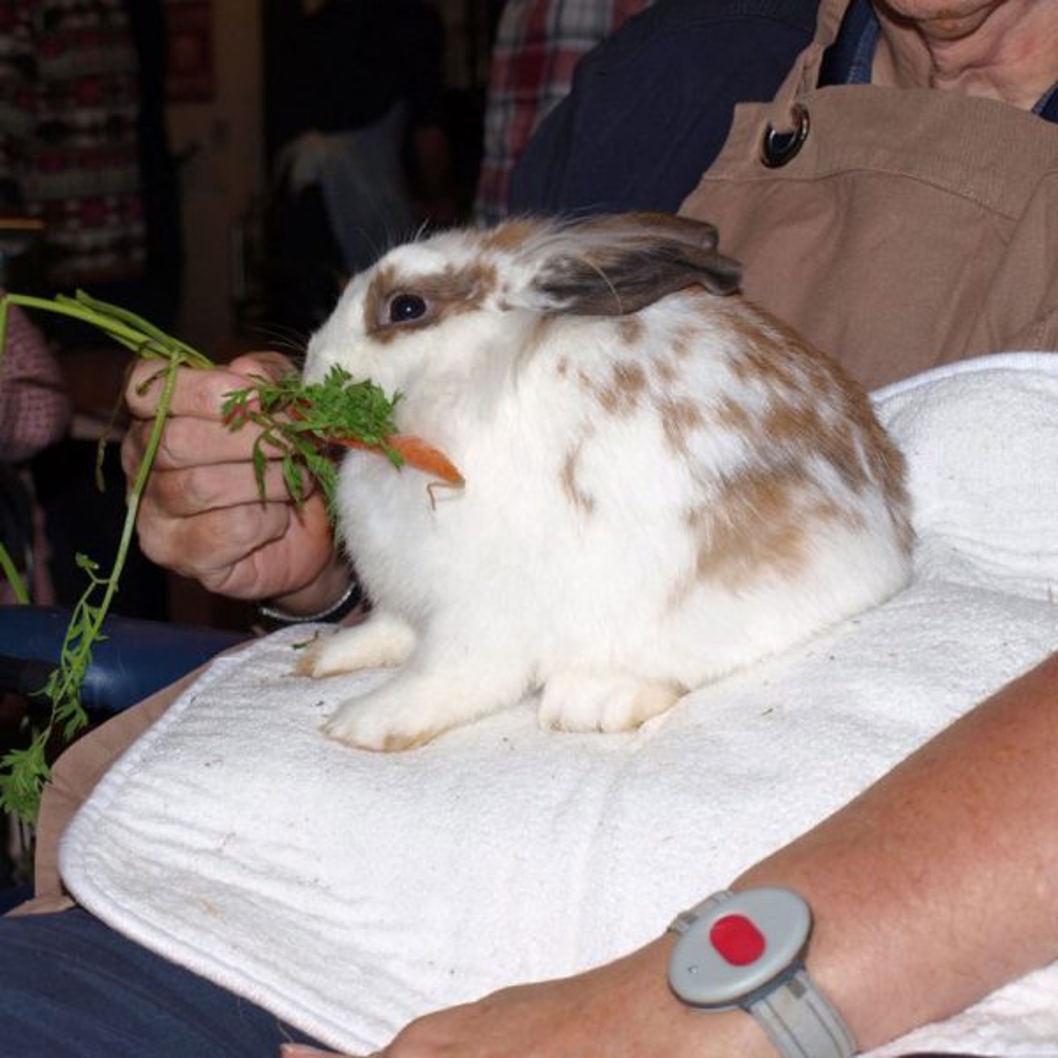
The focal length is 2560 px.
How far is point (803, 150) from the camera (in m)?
1.012
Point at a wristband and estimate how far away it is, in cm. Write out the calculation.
Location: (320, 614)
Edges: (261, 616), (362, 600)
Span in the image = √((362 - 261)² + (616 - 600)²) = 102 px
Physical span ≈ 4.4 cm
Distance from the camera = focal length × physical span / span in the image = 2560 × 4.4 / 102 = 110.4 cm
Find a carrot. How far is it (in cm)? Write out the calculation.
Location: (411, 455)
Edges: (328, 438), (462, 476)
Span in the image = √((462 - 328)² + (476 - 438)²) = 139 px
Physical span ≈ 4.8 cm
Distance from the camera = focal length × physical span / span in the image = 2560 × 4.8 / 139 = 88.4 cm
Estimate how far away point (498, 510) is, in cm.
87.6
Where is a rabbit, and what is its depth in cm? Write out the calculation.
Location: (591, 478)
Edges: (342, 510), (887, 441)
Span in the image = √((887 - 342)² + (510 - 441)²) = 549 px
Physical span ≈ 18.9 cm
Distance from the camera = focal length × physical span / span in the image = 2560 × 18.9 / 549 = 88.1 cm
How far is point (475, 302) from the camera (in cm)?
89.9
